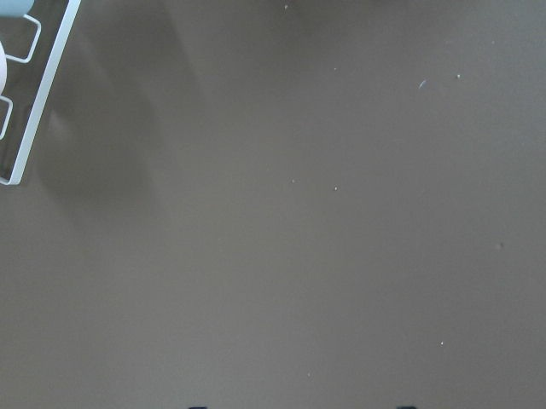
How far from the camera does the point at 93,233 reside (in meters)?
0.367

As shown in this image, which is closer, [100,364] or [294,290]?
[294,290]

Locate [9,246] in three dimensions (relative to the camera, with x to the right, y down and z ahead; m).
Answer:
(-0.250, 0.038, 0.376)

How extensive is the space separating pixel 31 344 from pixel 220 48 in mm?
331

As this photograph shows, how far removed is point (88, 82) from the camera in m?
0.357

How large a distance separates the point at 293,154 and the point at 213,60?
107mm

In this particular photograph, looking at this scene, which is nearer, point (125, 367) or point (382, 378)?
point (382, 378)

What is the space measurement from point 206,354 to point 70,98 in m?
0.264

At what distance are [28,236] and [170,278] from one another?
0.467ft

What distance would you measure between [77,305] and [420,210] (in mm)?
323

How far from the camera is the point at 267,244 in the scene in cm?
34.9

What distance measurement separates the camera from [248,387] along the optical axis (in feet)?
1.185

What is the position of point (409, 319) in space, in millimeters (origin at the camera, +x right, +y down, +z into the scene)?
(116, 97, 341)

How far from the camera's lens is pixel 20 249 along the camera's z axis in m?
0.375

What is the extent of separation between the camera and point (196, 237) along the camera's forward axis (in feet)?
1.167

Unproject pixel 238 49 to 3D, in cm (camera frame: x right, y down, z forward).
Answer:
(-3.0, -13.5, 34.0)

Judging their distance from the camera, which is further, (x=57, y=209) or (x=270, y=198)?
(x=57, y=209)

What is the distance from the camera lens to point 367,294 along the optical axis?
343mm

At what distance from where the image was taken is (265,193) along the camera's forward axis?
1.134 feet

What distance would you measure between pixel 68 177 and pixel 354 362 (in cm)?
30.7

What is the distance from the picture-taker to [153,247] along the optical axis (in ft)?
1.186
